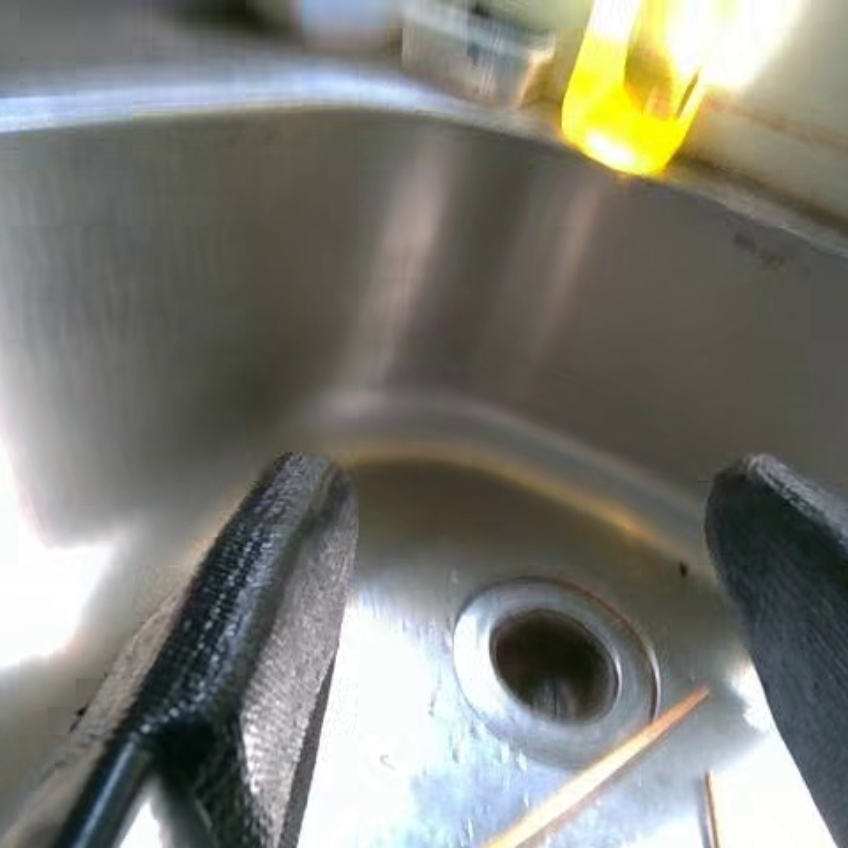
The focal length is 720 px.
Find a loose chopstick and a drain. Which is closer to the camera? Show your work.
Loose chopstick: pixel (596, 771), depth ≈ 32.2 cm
Drain: pixel (557, 661), depth ≈ 36.5 cm
Depths: 32.2 < 36.5
Answer: loose chopstick
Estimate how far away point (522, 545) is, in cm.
41.1
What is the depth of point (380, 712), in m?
0.316
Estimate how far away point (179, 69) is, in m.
0.281
